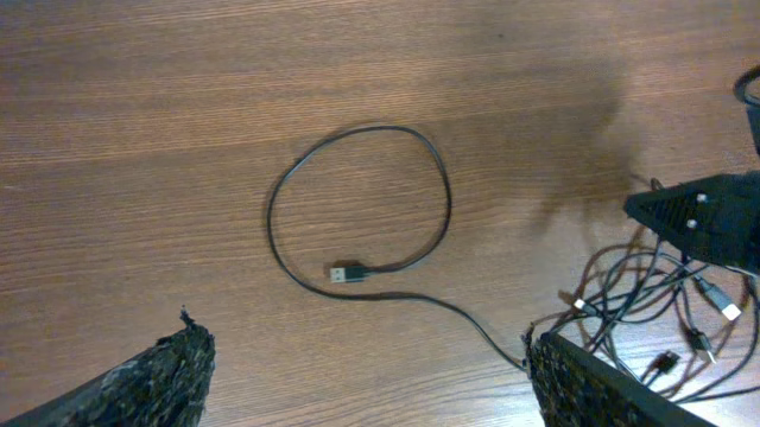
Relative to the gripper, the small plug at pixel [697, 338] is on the right.
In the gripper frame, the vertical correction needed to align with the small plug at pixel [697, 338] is 20.8 cm down.
